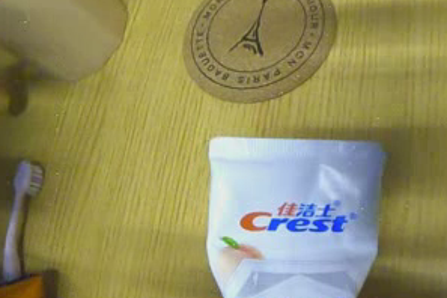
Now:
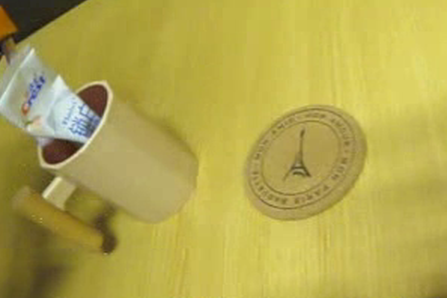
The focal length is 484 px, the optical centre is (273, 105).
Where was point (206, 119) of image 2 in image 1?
out of view
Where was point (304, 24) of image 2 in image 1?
out of view
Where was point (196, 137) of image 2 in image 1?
out of view
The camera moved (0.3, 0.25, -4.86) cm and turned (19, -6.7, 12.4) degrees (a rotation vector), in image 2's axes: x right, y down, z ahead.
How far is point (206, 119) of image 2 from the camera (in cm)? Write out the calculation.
In image 1: out of view, so can't triangulate
Estimated depth: about 40.6 cm
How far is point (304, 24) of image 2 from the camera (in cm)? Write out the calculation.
In image 1: out of view, so can't triangulate
Estimated depth: about 41.6 cm
